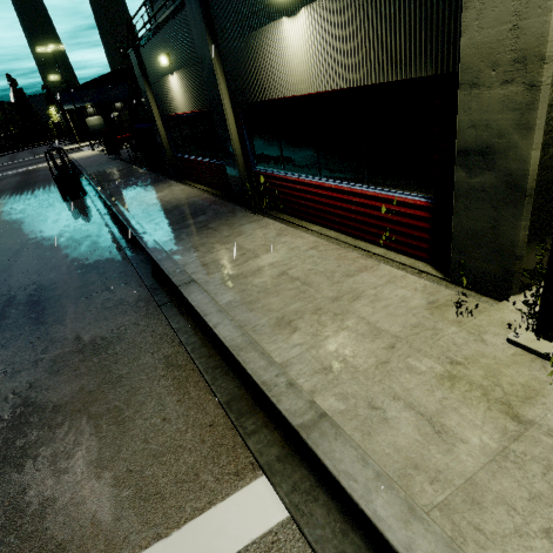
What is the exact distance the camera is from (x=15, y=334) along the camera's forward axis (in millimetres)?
6825

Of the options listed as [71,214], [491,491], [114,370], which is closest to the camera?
[491,491]

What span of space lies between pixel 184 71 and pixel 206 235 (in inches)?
250

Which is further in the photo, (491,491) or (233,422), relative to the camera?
(233,422)

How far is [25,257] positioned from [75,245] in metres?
1.43

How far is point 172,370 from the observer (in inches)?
195

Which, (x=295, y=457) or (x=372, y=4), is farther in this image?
(x=372, y=4)

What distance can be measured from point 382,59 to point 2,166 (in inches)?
2577

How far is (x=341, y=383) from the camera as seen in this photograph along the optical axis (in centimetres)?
374

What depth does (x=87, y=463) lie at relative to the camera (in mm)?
3798

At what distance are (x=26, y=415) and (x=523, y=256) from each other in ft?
20.7

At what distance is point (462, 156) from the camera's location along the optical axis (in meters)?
4.53

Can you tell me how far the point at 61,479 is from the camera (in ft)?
12.1

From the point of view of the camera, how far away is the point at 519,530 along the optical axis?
2.24 metres

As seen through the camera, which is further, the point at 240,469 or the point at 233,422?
the point at 233,422

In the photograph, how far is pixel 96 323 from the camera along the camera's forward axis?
6.59 m

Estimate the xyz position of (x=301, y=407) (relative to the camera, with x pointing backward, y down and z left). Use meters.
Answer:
(-3.52, 1.27, -0.24)

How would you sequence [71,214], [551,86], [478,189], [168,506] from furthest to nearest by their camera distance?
[71,214], [478,189], [551,86], [168,506]

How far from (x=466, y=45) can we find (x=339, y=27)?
244 cm

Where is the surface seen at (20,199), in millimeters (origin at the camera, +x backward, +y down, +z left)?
(-22375, -4304, 14540)

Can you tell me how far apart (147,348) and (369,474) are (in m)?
3.86

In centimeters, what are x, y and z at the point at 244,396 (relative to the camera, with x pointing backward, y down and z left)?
(-413, 135, 35)

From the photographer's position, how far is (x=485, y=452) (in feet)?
9.05
